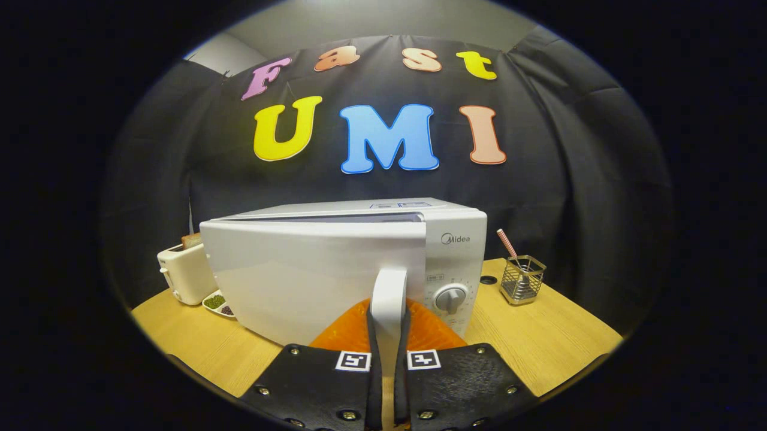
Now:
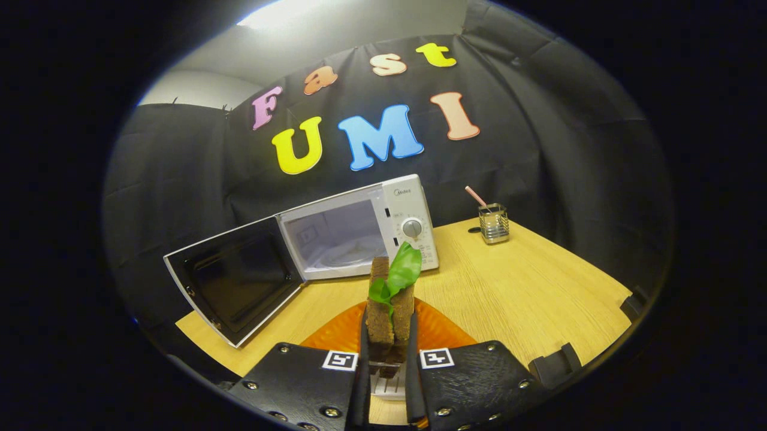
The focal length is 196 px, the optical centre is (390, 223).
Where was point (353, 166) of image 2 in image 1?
[345, 167]
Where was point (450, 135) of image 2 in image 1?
[473, 156]
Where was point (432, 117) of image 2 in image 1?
[457, 130]
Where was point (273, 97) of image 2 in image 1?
[278, 67]
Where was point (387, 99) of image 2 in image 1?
[410, 95]
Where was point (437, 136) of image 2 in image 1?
[458, 153]
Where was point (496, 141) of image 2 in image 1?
[521, 175]
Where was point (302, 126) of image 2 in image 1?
[296, 103]
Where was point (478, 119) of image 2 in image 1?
[507, 145]
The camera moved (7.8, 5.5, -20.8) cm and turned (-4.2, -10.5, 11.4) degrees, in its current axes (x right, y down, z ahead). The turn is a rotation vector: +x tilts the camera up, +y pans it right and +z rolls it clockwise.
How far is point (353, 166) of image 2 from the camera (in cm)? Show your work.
Match in image 1: (345, 167)
Lens distortion: too large to triangulate
Depth by eye ≈ 84.0 cm
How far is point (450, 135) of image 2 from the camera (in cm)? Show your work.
Match in image 1: (473, 156)
Lens distortion: too large to triangulate
Depth by eye ≈ 74.0 cm
